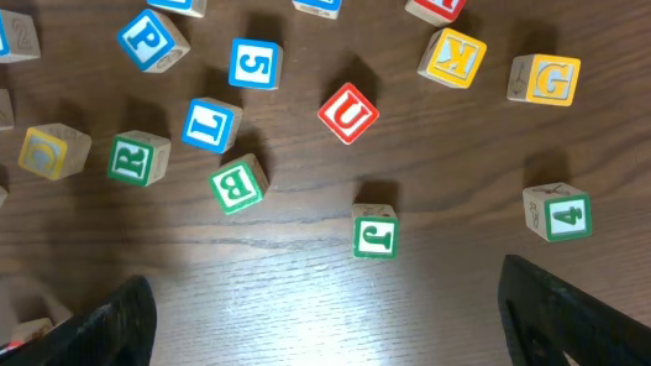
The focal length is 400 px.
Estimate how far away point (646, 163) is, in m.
0.290
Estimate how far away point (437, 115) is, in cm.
29.1
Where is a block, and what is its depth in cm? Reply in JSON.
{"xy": [54, 148], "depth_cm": 27.5}
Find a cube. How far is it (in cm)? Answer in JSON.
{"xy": [557, 208], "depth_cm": 26.7}
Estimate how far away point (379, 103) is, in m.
0.291
